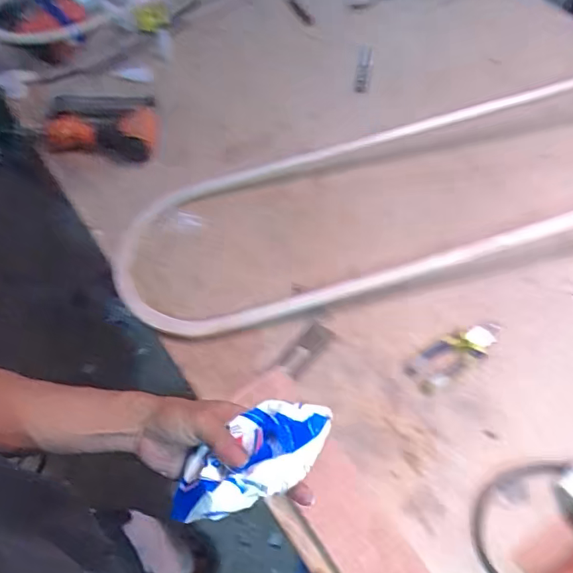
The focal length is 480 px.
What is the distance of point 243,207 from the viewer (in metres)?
0.83

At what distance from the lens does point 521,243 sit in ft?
2.45

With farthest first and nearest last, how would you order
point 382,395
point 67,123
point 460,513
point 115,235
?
point 67,123, point 115,235, point 382,395, point 460,513

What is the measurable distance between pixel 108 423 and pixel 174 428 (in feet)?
0.21

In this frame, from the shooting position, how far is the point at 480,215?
32.82 inches

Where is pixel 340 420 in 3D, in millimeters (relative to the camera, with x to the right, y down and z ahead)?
(76, 188, 675)

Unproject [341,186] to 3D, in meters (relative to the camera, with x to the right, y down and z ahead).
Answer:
(0.097, -0.177, 0.846)

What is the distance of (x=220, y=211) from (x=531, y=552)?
660 mm

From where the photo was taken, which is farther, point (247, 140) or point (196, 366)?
point (247, 140)

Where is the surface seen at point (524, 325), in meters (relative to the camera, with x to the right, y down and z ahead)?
(0.353, 0.059, 0.713)

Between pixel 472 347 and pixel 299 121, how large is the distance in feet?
1.87

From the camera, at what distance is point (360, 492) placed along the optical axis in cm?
61.6

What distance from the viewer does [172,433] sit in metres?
0.45

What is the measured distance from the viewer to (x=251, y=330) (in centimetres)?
72.4

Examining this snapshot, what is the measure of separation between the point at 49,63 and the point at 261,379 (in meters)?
0.74

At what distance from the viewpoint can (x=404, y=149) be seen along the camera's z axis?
0.92 m

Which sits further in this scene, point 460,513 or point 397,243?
point 397,243

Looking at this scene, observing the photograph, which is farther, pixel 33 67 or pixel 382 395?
pixel 33 67

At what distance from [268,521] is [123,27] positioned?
4.168ft

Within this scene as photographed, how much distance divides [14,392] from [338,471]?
1.292ft

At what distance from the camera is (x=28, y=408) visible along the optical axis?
0.46m

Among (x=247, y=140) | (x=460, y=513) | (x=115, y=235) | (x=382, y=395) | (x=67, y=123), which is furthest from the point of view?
(x=247, y=140)

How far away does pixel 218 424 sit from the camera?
45.4cm
